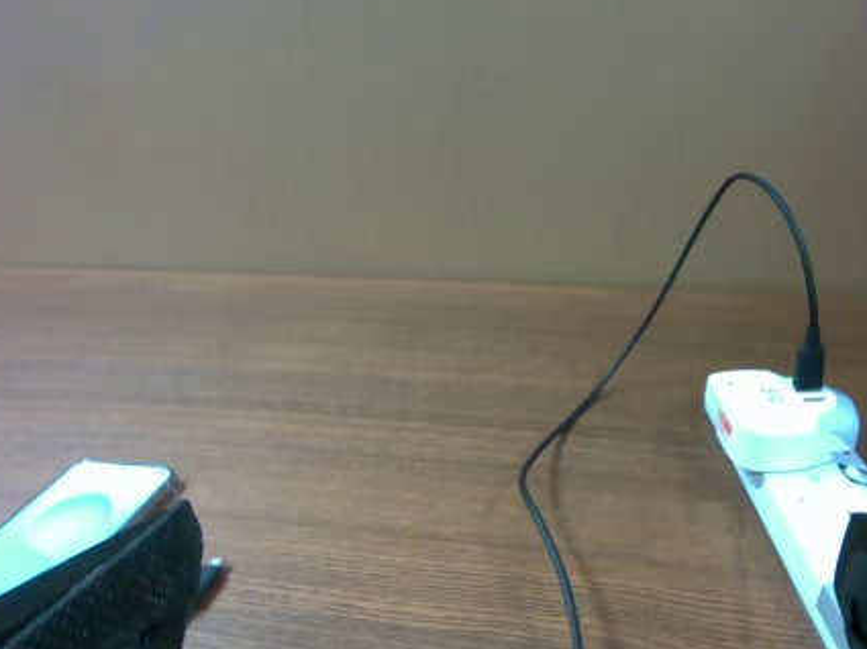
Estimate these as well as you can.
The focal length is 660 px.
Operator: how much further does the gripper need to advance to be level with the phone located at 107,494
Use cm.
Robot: Roughly 21.5 cm.
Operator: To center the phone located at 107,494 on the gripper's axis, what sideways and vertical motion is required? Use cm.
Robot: It's 23.2 cm left and 18.0 cm down in the gripper's frame.
